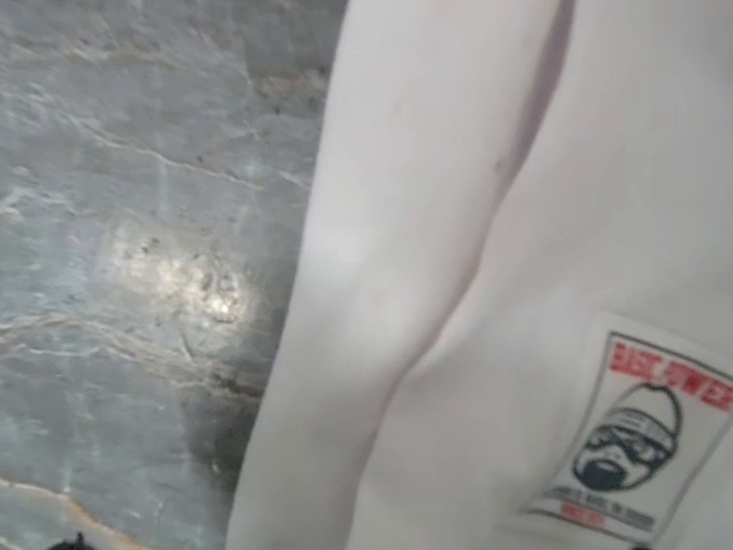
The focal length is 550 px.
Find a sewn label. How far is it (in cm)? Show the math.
Pixel: (665, 397)
Opposite edges: (602, 534), (679, 339)
Span in pixels = √((679 - 602)² + (534 - 339)²) = 210 px
Real span ≈ 3.9 cm
Depth = focal length · real span / span in pixels = 550 · 3.9 / 210 = 10.2 cm
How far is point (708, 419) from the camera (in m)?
0.104
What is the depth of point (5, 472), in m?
0.130
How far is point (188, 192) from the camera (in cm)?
11.3
